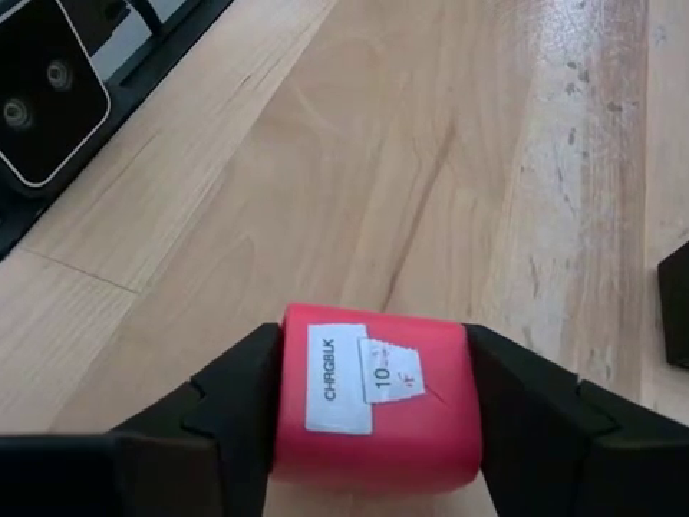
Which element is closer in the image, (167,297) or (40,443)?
(40,443)

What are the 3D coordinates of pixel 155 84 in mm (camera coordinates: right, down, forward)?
(-70, -64, 167)

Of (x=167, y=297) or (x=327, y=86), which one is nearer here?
(x=167, y=297)

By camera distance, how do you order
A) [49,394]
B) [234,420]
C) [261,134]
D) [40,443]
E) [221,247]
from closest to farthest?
[40,443] < [234,420] < [49,394] < [221,247] < [261,134]

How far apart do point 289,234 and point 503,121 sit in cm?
8.9

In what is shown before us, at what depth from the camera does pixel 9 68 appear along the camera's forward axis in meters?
0.117

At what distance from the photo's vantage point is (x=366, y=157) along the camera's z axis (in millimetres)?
155

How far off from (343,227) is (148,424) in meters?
0.091

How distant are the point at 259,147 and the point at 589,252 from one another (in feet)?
0.355

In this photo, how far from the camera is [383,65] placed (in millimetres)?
179

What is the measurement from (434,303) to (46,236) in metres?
0.114

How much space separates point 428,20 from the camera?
19.7 centimetres

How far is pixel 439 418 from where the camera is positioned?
84 mm

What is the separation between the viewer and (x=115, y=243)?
0.132 meters

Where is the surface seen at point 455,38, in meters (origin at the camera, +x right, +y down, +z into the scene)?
(0.045, -0.090, 0.191)

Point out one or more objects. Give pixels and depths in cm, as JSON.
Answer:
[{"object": "red block", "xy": [379, 391], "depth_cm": 8.4}]

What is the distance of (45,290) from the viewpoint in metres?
0.123

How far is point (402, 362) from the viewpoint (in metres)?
0.088
